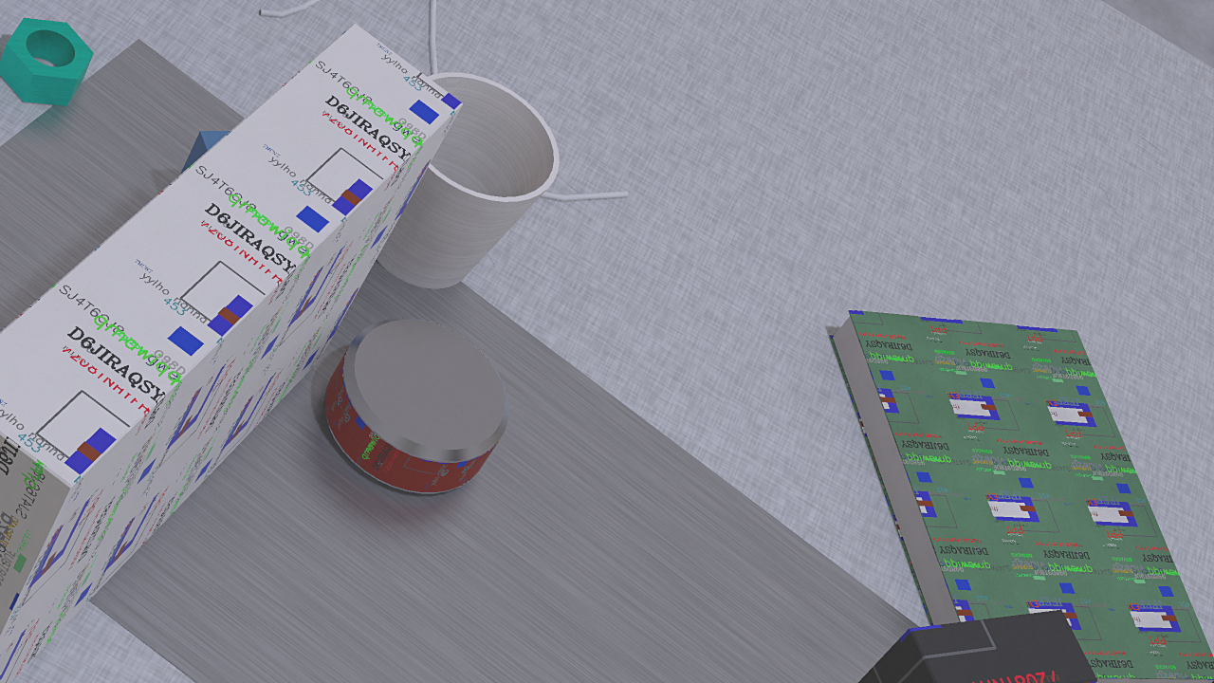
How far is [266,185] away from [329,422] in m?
0.210

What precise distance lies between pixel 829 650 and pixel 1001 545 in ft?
0.406

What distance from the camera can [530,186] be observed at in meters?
1.299

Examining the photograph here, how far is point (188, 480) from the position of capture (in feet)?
3.731

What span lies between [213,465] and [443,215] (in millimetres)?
178

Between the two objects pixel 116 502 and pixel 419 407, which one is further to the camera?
pixel 419 407

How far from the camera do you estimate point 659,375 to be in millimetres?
1349

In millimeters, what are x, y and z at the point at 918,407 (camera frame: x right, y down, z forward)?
(168, 35, 1381)

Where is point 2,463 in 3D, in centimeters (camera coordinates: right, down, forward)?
(-21.7, 4.4, 92.0)

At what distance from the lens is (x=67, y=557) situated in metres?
0.997

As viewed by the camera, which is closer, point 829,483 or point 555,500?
point 555,500

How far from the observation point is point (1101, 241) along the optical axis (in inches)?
62.36

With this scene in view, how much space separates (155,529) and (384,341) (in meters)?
0.153

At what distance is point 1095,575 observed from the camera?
1359 mm

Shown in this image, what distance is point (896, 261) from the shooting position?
148.8cm

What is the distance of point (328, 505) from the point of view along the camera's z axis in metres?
1.202

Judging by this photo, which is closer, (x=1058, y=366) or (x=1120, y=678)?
(x=1120, y=678)
